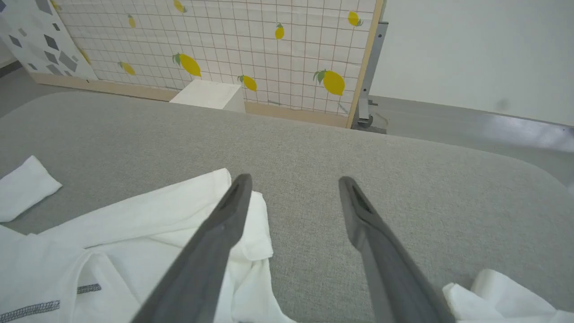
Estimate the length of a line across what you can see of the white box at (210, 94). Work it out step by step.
Physical size ≈ 25.1 cm
Edges: (181, 90), (243, 99)
Size in pixels = √((243 − 181)² + (99 − 90)²) = 63 px
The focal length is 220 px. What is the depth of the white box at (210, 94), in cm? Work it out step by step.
Depth = focal length × physical size / size in pixels = 220 × 25.1 / 63 = 87.7 cm
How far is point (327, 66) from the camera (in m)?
0.780
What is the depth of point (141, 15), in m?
0.800
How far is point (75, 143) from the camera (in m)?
0.340
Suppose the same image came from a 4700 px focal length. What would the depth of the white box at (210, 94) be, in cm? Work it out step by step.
Depth = focal length × physical size / size in pixels = 4700 × 25.1 / 63 = 1872.5 cm
